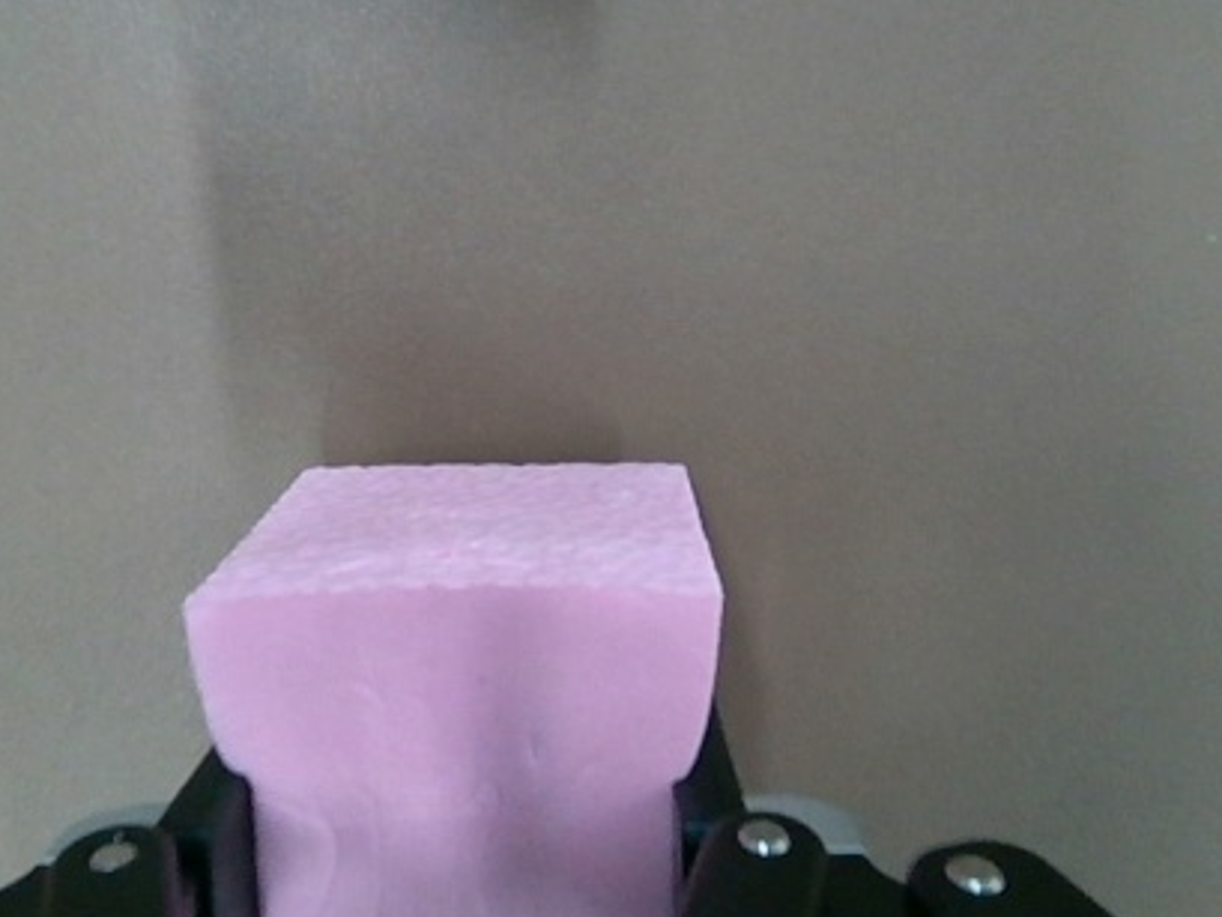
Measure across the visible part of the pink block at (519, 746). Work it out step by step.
Actual size ≈ 5.2 cm
Endpoints: (219, 746), (697, 746)
Apparent size = 697 - 219 = 478 px
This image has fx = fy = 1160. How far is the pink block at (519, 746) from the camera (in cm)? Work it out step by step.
Distance from the camera = focal length * actual size / apparent size = 1160 * 5.2 / 478 = 12.6 cm
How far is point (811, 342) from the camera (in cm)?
18.6
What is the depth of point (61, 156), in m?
0.182
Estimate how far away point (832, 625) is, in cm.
19.3
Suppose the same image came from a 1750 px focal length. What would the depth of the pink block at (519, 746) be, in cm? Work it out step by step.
Distance from the camera = focal length * actual size / apparent size = 1750 * 5.2 / 478 = 19.0 cm
